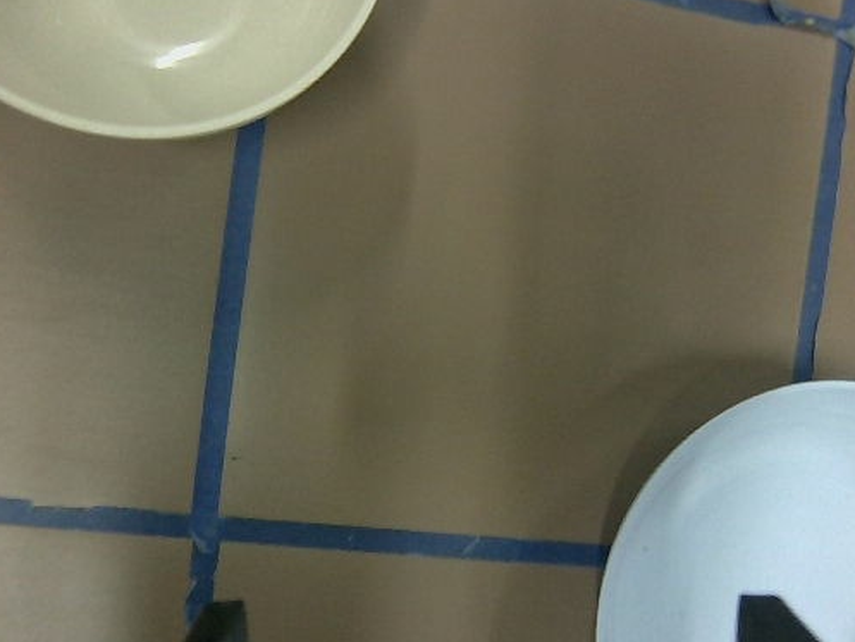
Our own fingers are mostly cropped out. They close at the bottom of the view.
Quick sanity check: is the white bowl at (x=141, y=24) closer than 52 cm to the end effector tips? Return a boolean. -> True
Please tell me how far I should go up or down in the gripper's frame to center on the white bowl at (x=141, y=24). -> 15.0 cm up
